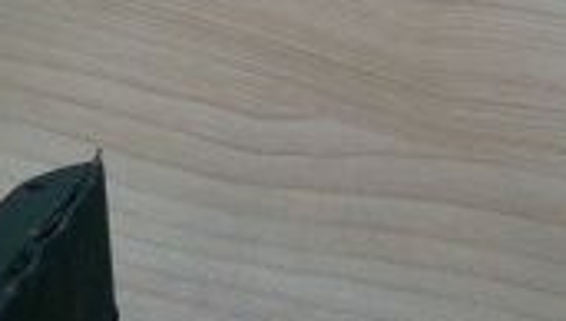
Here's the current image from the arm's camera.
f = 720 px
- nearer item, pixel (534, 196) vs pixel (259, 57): Pixel (534, 196).
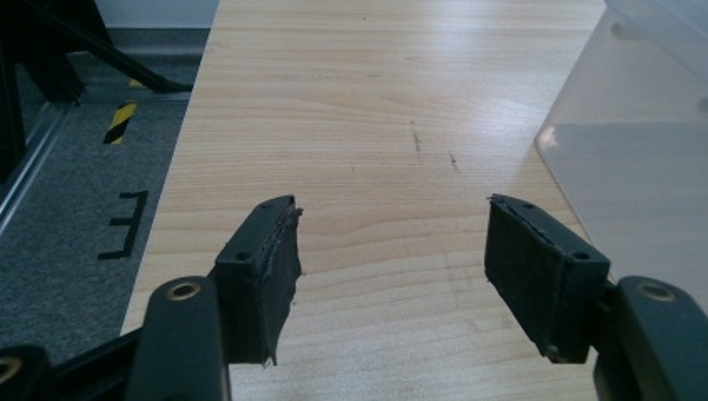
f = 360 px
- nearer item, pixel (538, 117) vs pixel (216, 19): Pixel (538, 117).
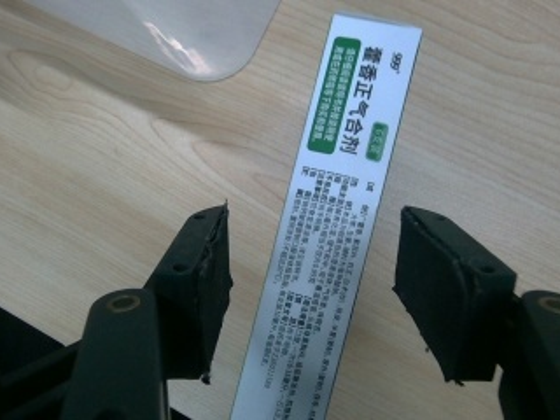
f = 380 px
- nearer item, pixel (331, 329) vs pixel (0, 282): Pixel (331, 329).
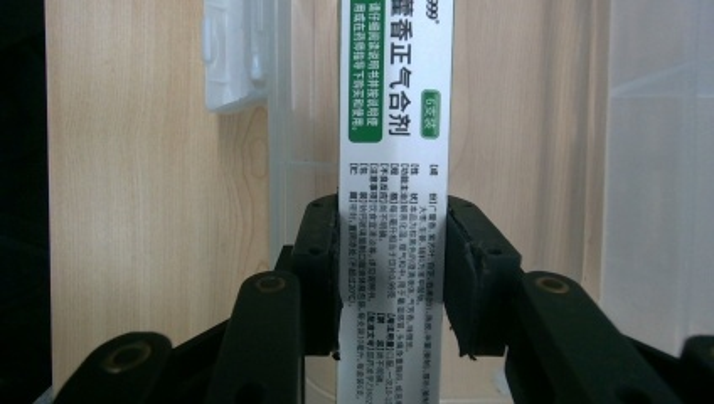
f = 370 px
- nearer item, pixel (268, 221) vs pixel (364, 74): Pixel (364, 74).
